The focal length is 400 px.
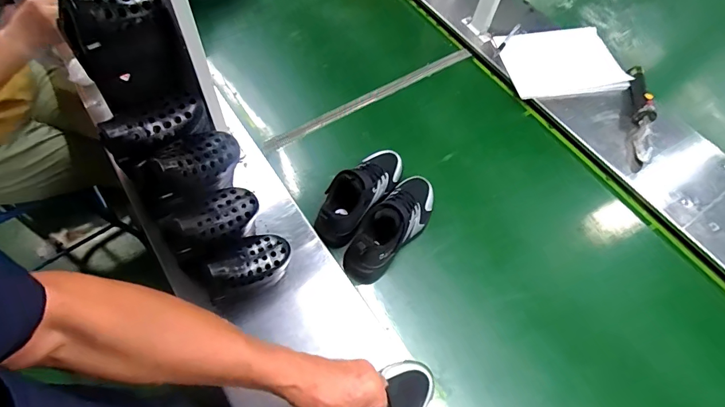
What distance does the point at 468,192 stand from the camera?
0.791 metres

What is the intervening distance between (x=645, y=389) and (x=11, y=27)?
119.0 centimetres

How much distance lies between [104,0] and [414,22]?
734 millimetres

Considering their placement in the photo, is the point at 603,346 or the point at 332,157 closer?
the point at 603,346

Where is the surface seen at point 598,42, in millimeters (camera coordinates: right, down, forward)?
(554, -379, 942)

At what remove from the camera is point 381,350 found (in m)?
0.614

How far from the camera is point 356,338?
0.617m

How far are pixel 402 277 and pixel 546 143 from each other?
446 millimetres

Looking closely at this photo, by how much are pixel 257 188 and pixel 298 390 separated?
15.90 inches

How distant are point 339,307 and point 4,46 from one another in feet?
2.504

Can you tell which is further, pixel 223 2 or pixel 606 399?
pixel 223 2

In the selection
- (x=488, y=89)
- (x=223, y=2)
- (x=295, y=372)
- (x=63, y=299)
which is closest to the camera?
(x=63, y=299)

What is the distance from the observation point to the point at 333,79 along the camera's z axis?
937 millimetres

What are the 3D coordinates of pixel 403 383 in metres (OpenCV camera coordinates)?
(0.055, 0.243, 0.543)

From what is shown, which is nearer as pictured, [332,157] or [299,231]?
[299,231]

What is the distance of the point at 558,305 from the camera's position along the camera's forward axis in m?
0.671

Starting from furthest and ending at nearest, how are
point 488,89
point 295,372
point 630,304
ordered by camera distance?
point 488,89
point 630,304
point 295,372

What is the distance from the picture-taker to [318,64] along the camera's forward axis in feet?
3.069

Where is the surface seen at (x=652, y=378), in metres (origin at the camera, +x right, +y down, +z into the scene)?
(0.441, 0.267, 0.619)

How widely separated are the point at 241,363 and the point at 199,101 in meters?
0.410

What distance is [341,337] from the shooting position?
61.5 cm

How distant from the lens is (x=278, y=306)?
2.049ft

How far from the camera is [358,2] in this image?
1048 millimetres
